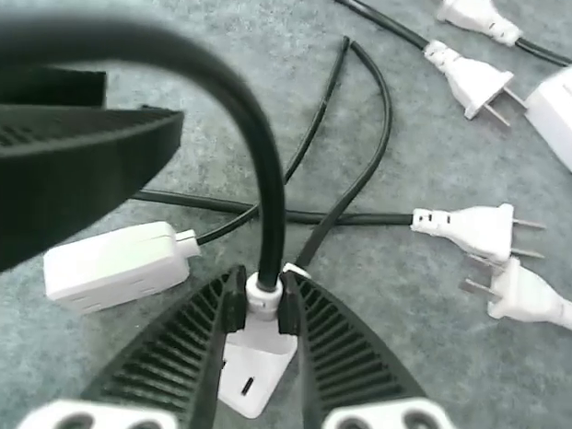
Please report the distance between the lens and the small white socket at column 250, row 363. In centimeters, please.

15.1 cm.

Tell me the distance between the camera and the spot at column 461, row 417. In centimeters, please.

15.9 cm.

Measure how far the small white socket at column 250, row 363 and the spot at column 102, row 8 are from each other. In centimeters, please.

20.6 cm.

